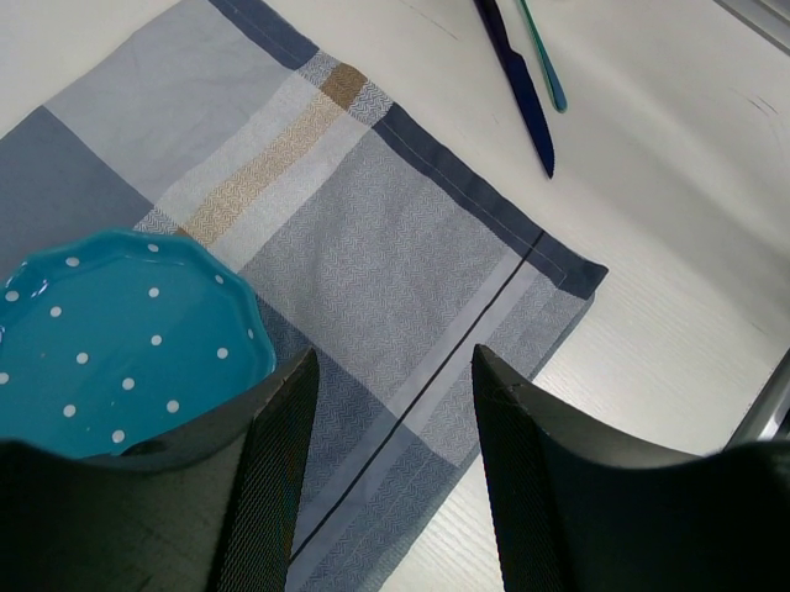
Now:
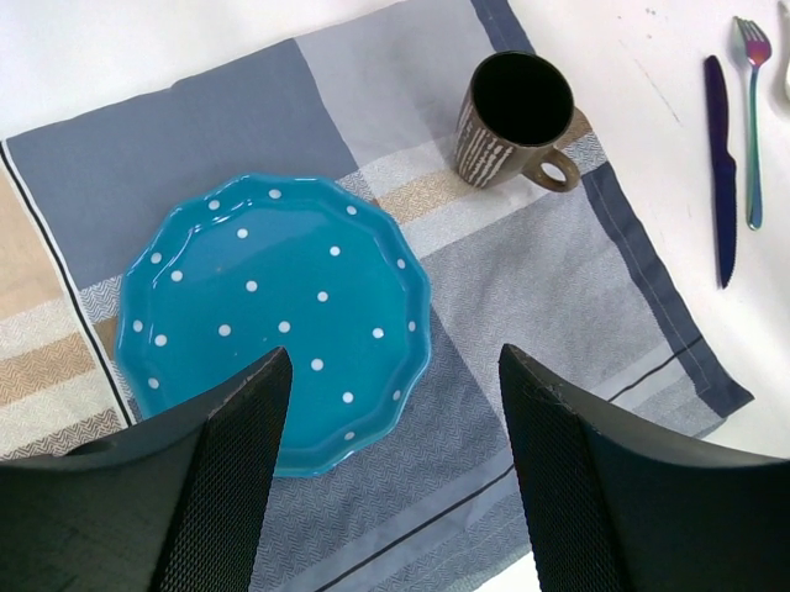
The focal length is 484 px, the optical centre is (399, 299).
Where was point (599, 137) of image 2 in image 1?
[376, 83]
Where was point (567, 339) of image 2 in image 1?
[412, 286]
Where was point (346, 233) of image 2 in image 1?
[158, 272]
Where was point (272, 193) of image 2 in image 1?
[69, 261]
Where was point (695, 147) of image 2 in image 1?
[480, 56]
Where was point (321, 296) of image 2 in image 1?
[155, 340]
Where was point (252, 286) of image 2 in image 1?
[83, 358]
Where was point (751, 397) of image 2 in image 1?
[606, 270]
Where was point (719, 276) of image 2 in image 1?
[542, 168]
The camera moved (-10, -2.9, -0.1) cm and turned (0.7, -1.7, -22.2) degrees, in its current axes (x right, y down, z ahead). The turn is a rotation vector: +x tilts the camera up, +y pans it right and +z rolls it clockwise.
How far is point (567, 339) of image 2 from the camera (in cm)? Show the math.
Same point in image 1: (412, 286)
Lens distortion: small
Corrected for the turn = (412, 286) rotated by (-0.7, 1.7, 22.2) degrees = (429, 300)
Disparity in x = 429 - 567 = -138 px
Pixels from centre = 429 - 399 = 30 px
Depth = (focal length * move right - pixels from centre * move ahead) / disparity = (484 * (-10) - 30 * (-0.1)) / (-138) = (-4840 - (-3)) / (-138) = -4837 / (-138) = 35.1 cm
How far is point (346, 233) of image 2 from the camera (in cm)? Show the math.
Same point in image 1: (158, 272)
Lens distortion: small
Corrected for the turn = (158, 272) rotated by (-0.7, 1.7, 22.2) degrees = (202, 193)
Disparity in x = 202 - 346 = -144 px
Pixels from centre = 202 - 399 = -197 px
Depth = (focal length * move right - pixels from centre * move ahead) / disparity = (484 * (-10) - (-197) * (-0.1)) / (-144) = (-4840 - 19.7) / (-144) = -4859.7 / (-144) = 33.7 cm
